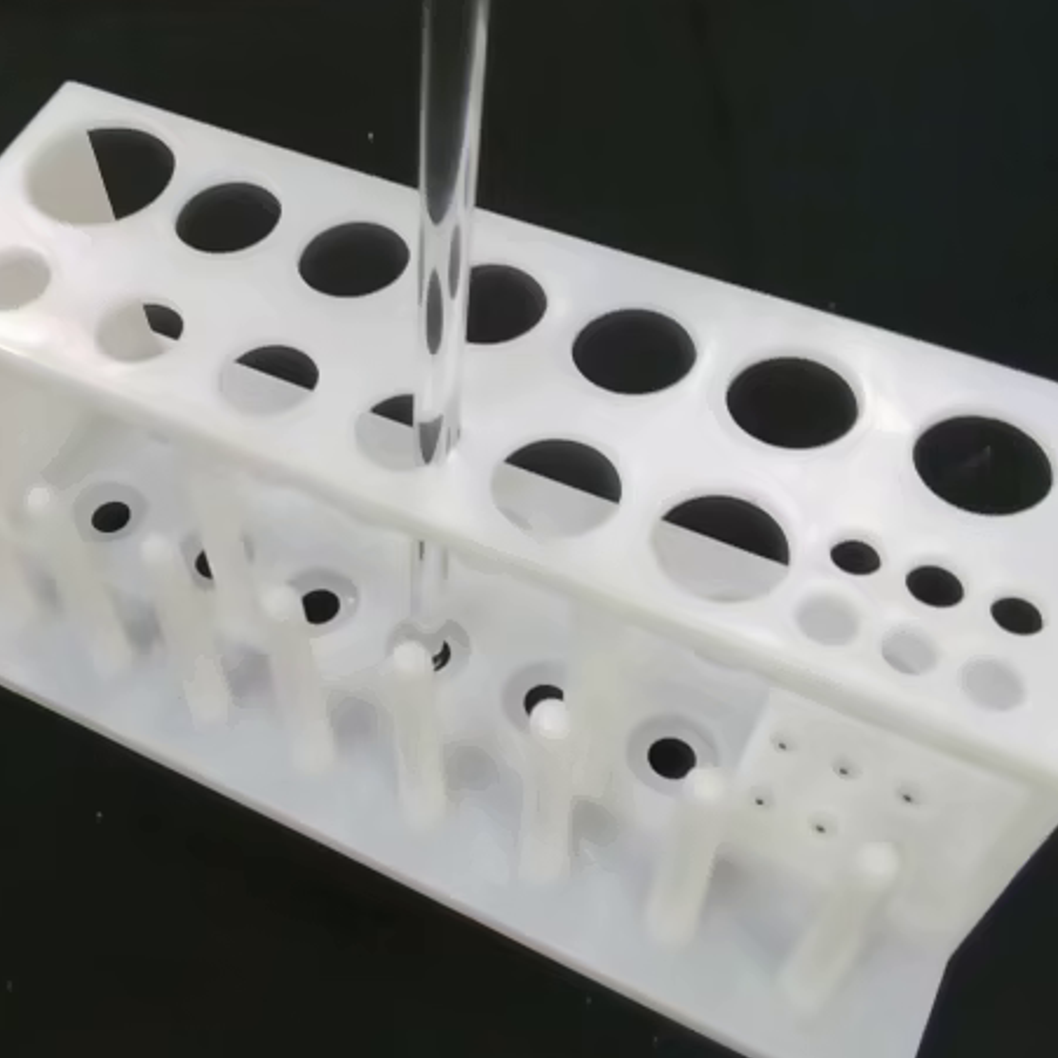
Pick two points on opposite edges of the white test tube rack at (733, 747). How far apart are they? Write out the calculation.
Actual size ≈ 13.3 cm
Edges: (330, 843), (622, 254)
Apparent size = √((622 - 330)² + (843 - 254)²) = 657 px
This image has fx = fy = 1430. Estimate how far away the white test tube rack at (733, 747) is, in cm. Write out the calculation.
Distance = focal length · actual size / apparent size = 1430 · 13.3 / 657 = 28.9 cm
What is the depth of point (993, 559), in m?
0.225
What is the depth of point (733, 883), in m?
0.283
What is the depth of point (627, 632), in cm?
23.8
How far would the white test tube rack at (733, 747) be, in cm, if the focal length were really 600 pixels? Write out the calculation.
Distance = focal length · actual size / apparent size = 600 · 13.3 / 657 = 12.1 cm
